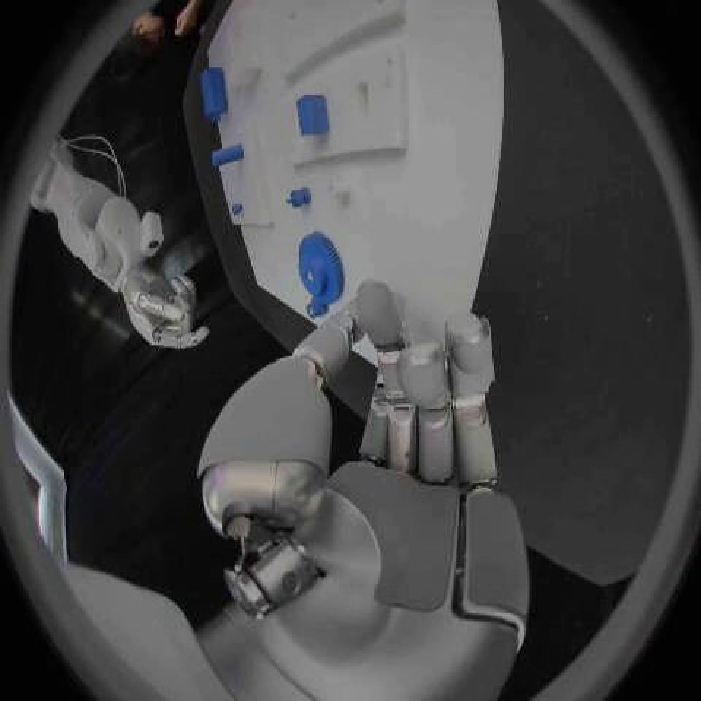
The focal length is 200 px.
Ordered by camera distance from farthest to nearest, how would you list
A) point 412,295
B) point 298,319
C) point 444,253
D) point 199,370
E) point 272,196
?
point 199,370
point 298,319
point 272,196
point 412,295
point 444,253

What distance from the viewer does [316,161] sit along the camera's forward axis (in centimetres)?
13.8

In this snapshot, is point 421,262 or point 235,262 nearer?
point 421,262

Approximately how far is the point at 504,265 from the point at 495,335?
42mm

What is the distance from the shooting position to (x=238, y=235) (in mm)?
360

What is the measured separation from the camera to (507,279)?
0.316 feet

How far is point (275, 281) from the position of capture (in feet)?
1.04

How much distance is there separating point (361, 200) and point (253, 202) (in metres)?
0.18

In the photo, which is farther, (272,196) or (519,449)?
(272,196)

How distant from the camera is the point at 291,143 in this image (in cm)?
13.9

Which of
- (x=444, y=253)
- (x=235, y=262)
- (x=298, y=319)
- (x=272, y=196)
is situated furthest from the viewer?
(x=235, y=262)

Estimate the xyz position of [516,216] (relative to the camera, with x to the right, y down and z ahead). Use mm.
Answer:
(88, -58, 77)

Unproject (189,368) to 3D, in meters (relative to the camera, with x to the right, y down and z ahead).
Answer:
(-0.885, 0.083, 0.849)

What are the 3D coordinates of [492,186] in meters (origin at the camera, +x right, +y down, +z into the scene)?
(0.073, -0.068, 0.074)

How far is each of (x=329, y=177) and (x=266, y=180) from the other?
11.0 centimetres

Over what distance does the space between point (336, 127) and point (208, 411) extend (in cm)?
89.4

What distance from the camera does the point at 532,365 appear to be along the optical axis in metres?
0.10

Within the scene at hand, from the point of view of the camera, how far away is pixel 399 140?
0.286 ft

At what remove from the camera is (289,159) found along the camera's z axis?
0.484 feet

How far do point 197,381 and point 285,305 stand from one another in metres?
0.79

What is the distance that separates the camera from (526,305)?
0.09 metres

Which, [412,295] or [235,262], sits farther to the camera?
[235,262]

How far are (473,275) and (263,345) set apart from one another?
94.3cm
